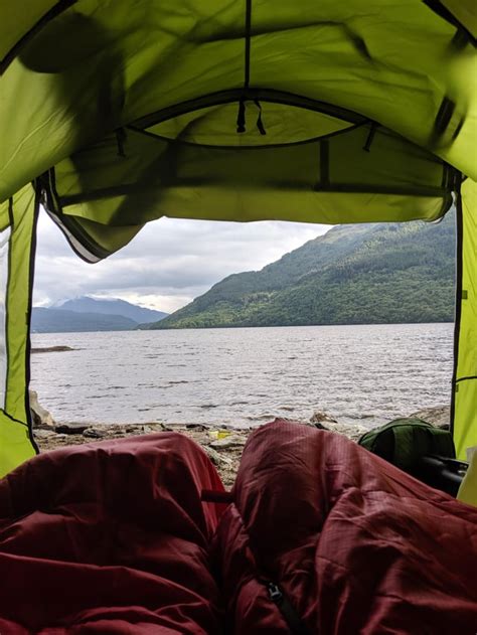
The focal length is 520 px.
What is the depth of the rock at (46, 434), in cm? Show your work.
Edges: (33, 434), (55, 432)
True size ~ 22.4 cm
Size in the image = sqrt((55 - 33)**2 + (434 - 432)**2) = 22 px
Distance from the camera = focal length * true size / size in the image = 520 * 22.4 / 22 = 529.5 cm
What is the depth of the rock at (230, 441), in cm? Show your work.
Edges: (209, 444), (246, 440)
True size ~ 34.8 cm
Size in the image = sqrt((246 - 209)**2 + (444 - 440)**2) = 37 px
Distance from the camera = focal length * true size / size in the image = 520 * 34.8 / 37 = 489.1 cm
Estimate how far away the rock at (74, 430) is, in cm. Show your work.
Edges: (54, 429), (89, 427)
True size ~ 38.1 cm
Size in the image = sqrt((89 - 54)**2 + (429 - 427)**2) = 35 px
Distance from the camera = focal length * true size / size in the image = 520 * 38.1 / 35 = 566.1 cm
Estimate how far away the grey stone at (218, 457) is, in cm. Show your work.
Edges: (202, 447), (231, 465)
True size ~ 25.5 cm
Size in the image = sqrt((231 - 202)**2 + (465 - 447)**2) = 34 px
Distance from the camera = focal length * true size / size in the image = 520 * 25.5 / 34 = 390.0 cm
